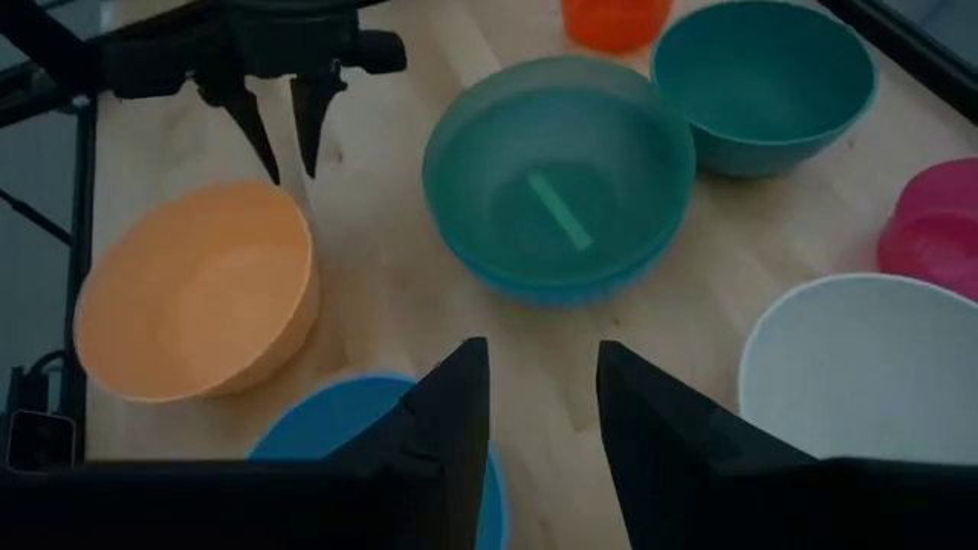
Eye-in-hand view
Q1. How far does the pink bowl near 928,242 sit from the gripper fingertips (meters)? Tell me briefly.
A1. Close to 0.379 m.

